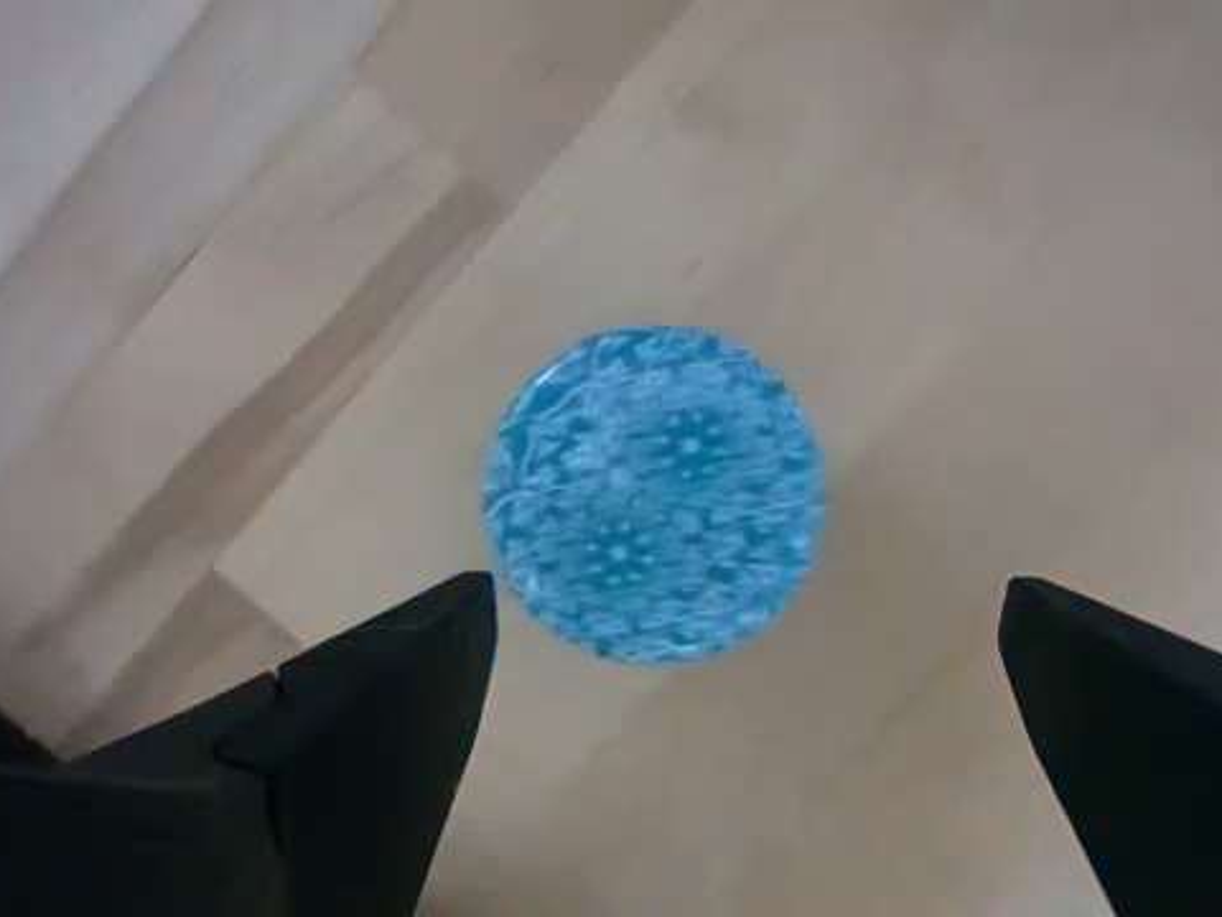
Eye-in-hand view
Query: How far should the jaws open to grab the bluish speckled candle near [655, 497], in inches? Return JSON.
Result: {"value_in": 2.4}
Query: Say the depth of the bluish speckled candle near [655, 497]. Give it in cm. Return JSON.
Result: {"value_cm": 14.7}
